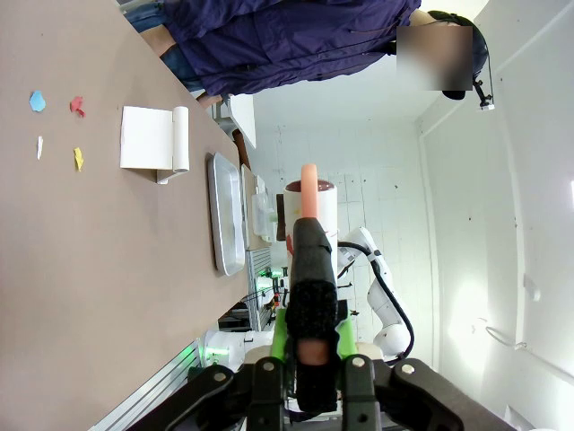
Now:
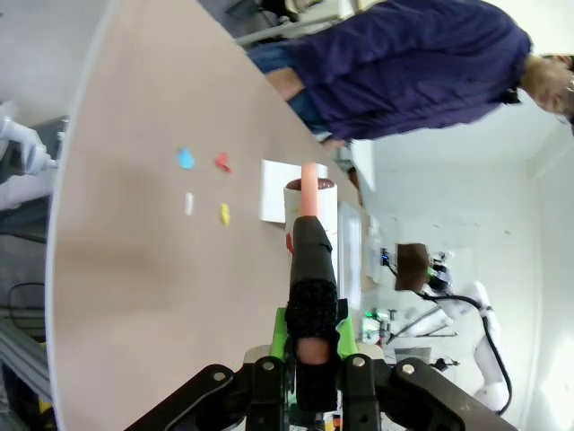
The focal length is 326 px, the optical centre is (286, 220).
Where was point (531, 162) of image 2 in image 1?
[420, 120]
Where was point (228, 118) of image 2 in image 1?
[85, 61]
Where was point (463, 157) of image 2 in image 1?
[349, 116]
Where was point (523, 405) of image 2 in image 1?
[432, 349]
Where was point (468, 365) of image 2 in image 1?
[367, 313]
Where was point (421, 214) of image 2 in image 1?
hidden
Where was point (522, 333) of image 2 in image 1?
[420, 282]
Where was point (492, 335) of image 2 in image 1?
[384, 278]
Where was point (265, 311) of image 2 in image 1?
[133, 263]
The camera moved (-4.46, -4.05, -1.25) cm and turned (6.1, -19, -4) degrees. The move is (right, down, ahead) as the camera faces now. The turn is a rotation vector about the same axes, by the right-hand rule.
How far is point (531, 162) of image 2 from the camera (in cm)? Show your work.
In image 1: (420, 120)
Lens distortion: too large to triangulate
Depth: about 306.3 cm
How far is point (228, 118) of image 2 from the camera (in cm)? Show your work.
In image 1: (85, 61)
Lens distortion: too large to triangulate
Depth: about 44.3 cm
